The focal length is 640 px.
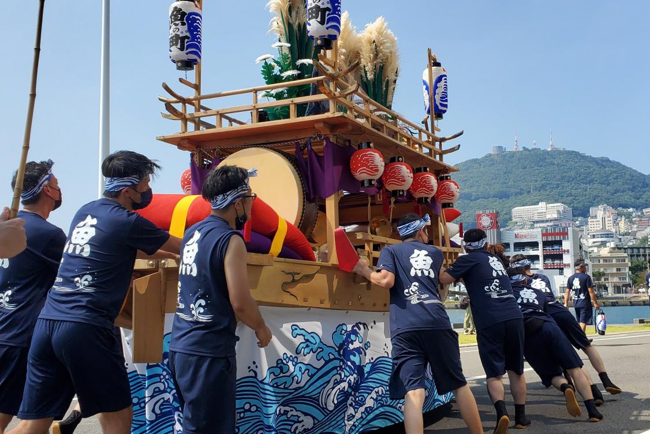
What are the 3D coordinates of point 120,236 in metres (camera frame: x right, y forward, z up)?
(-1.12, 3.52, -0.11)

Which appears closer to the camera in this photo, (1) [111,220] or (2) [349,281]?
(1) [111,220]

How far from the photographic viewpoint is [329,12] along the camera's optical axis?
648 cm

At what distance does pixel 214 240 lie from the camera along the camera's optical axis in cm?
342

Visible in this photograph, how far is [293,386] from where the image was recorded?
4654 mm

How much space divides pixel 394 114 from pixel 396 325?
3407 millimetres

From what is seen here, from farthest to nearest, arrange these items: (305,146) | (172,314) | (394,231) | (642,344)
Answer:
(642,344) > (394,231) > (305,146) > (172,314)

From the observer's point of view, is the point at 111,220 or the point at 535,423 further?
the point at 535,423

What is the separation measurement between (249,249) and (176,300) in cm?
75

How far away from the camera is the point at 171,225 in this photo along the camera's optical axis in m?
5.01

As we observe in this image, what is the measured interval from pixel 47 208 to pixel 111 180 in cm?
78

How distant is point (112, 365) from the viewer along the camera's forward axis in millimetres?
3471

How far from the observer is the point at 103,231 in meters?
3.53

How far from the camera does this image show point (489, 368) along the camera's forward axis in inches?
229

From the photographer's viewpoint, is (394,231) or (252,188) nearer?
(252,188)

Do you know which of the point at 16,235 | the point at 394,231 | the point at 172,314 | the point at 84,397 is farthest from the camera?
the point at 394,231

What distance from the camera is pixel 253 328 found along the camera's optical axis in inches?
135

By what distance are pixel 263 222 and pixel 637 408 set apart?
14.7ft

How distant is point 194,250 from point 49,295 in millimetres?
884

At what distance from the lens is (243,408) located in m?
4.44

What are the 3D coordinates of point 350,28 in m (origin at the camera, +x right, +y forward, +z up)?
(0.35, 8.81, 2.61)

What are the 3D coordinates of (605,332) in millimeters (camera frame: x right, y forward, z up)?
(8083, 18169, -3329)

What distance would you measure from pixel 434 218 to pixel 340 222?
1285 millimetres
